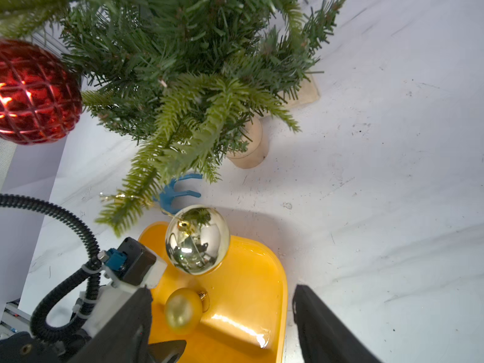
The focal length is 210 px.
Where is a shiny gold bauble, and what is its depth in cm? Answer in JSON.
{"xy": [198, 233], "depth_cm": 18.6}
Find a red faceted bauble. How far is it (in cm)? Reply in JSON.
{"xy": [16, 86], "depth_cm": 11.9}
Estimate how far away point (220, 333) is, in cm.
31.9
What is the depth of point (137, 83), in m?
0.146
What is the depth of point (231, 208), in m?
0.367
